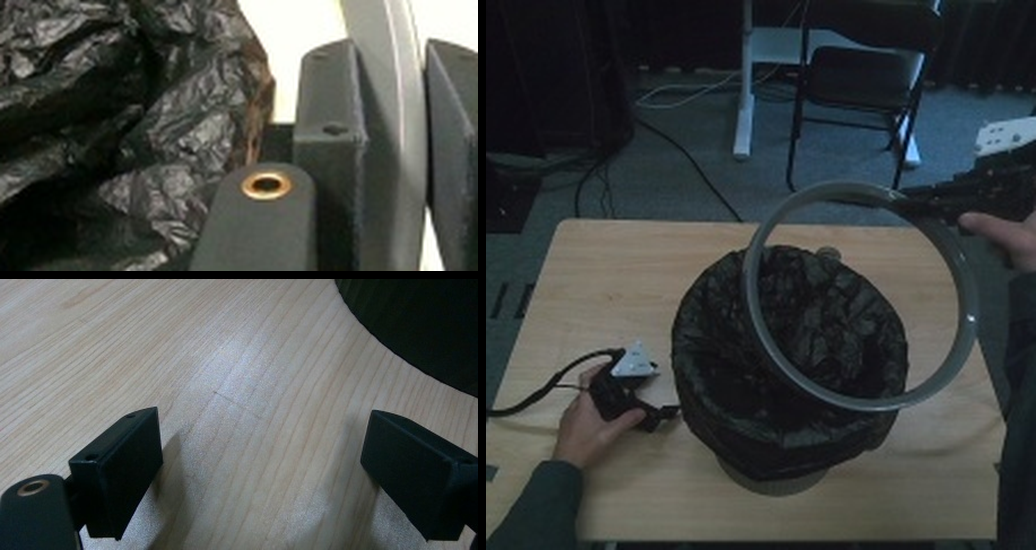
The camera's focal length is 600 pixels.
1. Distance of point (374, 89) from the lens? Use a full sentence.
From the lens, point (374, 89) is about 0.097 m away.
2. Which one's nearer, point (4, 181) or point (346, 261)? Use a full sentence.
Of point (346, 261) and point (4, 181), the one nearer the lens is point (346, 261).
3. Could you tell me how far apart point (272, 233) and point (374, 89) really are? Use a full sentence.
The direct distance between point (272, 233) and point (374, 89) works out to 0.041 m.
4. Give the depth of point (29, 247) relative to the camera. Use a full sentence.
The camera is separated from point (29, 247) by 0.211 m.
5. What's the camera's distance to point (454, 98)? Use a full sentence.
The z-distance from the camera to point (454, 98) is 0.083 m.
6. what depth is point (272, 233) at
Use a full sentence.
The distance from the camera to point (272, 233) is 0.066 m.
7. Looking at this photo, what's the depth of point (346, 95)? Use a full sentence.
The depth of point (346, 95) is 0.085 m.
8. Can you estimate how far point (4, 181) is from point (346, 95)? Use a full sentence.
The distance from point (346, 95) to point (4, 181) is 0.138 m.
